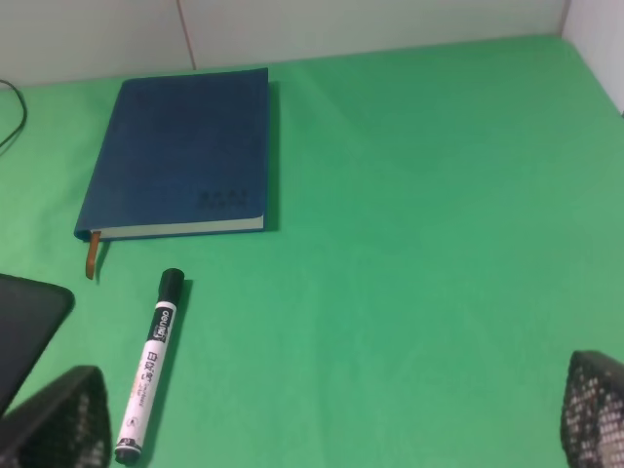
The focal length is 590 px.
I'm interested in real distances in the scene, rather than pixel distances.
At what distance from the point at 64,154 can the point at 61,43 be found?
15.0 centimetres

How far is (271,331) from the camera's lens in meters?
0.427

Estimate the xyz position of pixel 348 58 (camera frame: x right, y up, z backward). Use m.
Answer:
(0.044, 0.205, -0.673)

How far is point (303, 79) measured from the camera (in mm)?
648

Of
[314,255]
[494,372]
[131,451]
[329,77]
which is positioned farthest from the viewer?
[329,77]

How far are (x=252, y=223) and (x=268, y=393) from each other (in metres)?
0.151

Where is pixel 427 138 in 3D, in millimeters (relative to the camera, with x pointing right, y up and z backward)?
(113, 95, -565)

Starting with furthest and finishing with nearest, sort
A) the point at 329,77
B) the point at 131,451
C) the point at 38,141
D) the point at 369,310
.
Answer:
the point at 329,77 → the point at 38,141 → the point at 369,310 → the point at 131,451

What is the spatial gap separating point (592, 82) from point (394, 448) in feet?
1.454

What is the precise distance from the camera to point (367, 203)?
51.1 cm

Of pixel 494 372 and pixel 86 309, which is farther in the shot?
pixel 86 309

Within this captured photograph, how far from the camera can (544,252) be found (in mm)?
459

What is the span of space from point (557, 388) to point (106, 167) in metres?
0.414

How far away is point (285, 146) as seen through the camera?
0.571m

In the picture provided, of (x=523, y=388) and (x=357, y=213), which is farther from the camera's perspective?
(x=357, y=213)

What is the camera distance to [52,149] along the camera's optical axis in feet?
1.935

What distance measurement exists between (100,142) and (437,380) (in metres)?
0.404

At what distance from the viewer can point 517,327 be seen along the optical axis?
41.5 centimetres

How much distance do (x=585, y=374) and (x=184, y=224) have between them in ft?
1.356

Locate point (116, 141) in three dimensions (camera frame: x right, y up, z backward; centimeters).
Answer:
(-18.5, 9.2, -56.6)

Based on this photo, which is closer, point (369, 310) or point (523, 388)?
point (523, 388)

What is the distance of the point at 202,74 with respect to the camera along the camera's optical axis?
0.627 meters

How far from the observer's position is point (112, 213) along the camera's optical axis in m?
0.501
